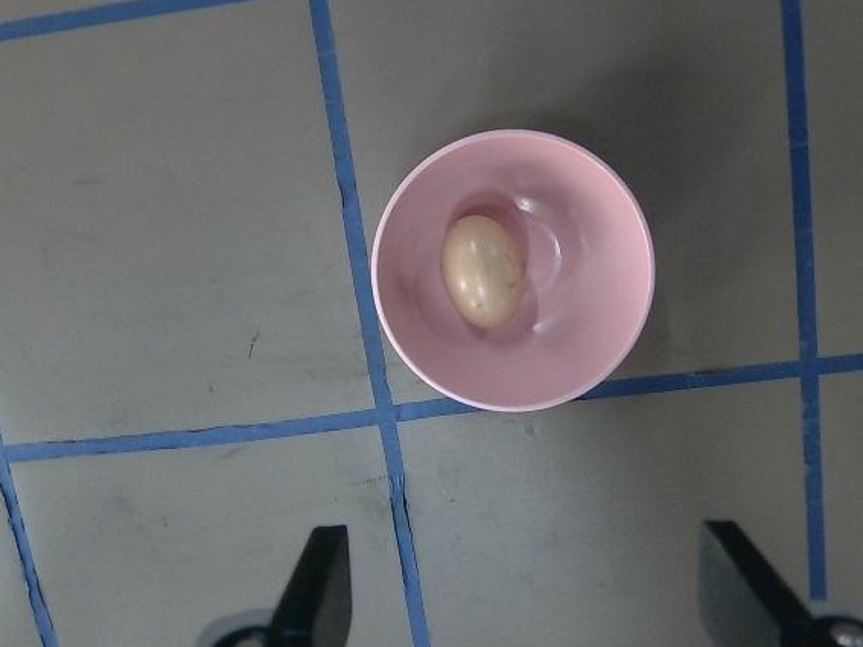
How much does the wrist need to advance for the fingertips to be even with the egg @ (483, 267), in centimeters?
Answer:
19.7
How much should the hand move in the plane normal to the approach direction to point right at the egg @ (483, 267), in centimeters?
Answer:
left 0.4, up 5.3
